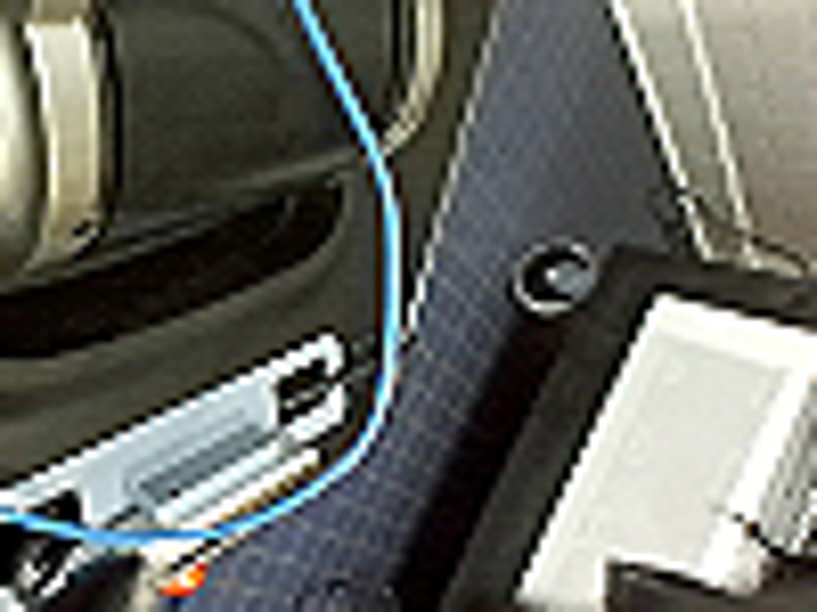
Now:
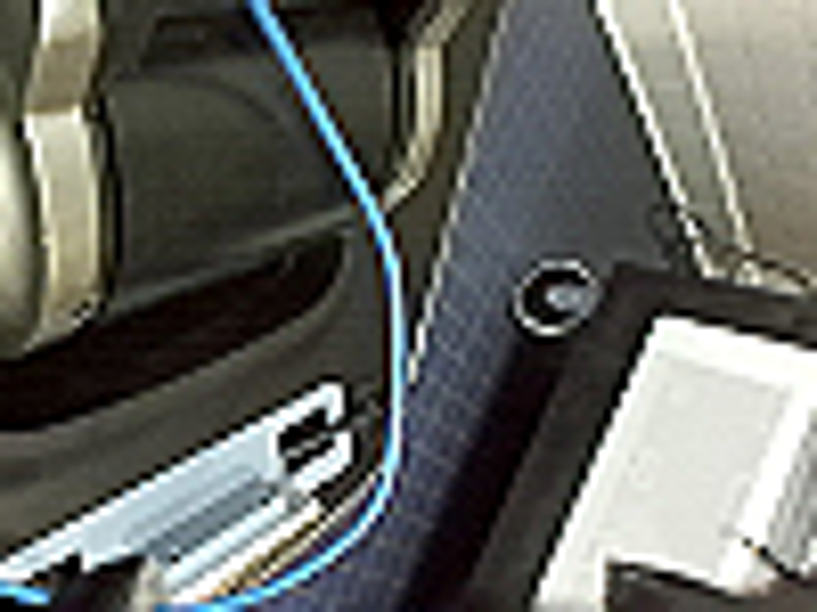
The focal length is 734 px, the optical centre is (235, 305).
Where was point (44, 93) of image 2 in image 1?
[45, 2]
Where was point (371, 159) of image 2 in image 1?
[371, 94]
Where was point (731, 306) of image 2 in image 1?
[729, 287]
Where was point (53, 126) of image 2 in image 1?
[53, 36]
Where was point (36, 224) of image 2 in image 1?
[37, 137]
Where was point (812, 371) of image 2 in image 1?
[807, 354]
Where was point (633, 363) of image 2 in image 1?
[633, 337]
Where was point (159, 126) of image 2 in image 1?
[163, 39]
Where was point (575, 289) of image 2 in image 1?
[575, 270]
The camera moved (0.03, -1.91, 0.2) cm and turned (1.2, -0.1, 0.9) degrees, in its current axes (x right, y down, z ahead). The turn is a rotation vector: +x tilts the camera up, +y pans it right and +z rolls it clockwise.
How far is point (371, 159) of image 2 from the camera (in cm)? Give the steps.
In image 1: (371, 94)
Lens distortion: small
Corrected for the turn = (371, 94) rotated by (-1.2, 0.1, -0.9) degrees = (368, 108)
Parallax in y = 108 − 159 = -51 px
Pixels from centre = 108 − 305 = -197 px
Depth = (focal length × move down − pixels from centre × move ahead) / parallax = (734 × (-1.91) − (-197) × 0.2) / (-51) = (-1401.94 − (-39.4)) / (-51) = -1362.54 / (-51) = 26.7 cm
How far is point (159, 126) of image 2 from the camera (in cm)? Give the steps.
In image 1: (163, 39)
Lens distortion: small
Corrected for the turn = (163, 39) rotated by (-1.2, 0.1, -0.9) degrees = (161, 57)
Parallax in y = 57 − 126 = -69 px
Pixels from centre = 57 − 305 = -248 px
Depth = (focal length × move down − pixels from centre × move ahead) / parallax = (734 × (-1.91) − (-248) × 0.2) / (-69) = (-1401.94 − (-49.6)) / (-69) = -1352.34 / (-69) = 19.6 cm
